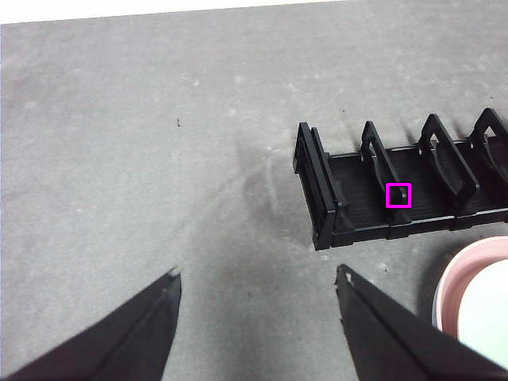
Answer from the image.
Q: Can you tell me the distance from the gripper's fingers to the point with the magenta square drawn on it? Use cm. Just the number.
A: 27.1
